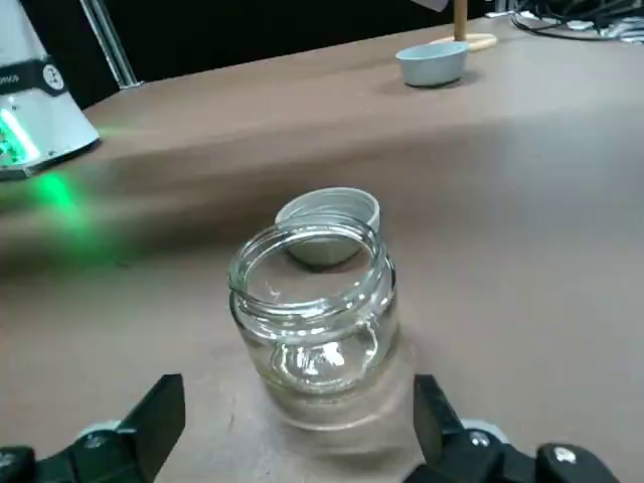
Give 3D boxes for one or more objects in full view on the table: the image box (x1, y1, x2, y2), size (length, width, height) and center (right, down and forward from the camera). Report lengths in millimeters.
1. clear glass jar: [229, 213, 398, 395]; [102, 89, 54]; [-1, 30, 226] mm

